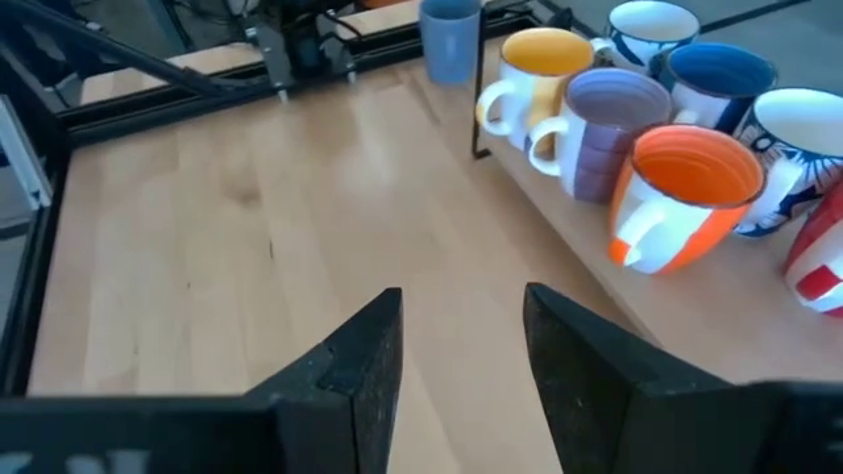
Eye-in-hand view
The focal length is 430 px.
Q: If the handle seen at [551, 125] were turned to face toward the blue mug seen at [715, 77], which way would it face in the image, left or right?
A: right
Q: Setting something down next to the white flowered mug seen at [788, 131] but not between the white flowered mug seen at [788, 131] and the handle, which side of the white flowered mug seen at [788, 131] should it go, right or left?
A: right
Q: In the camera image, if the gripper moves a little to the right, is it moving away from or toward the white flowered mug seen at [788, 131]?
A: toward
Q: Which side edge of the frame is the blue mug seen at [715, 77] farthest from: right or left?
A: left
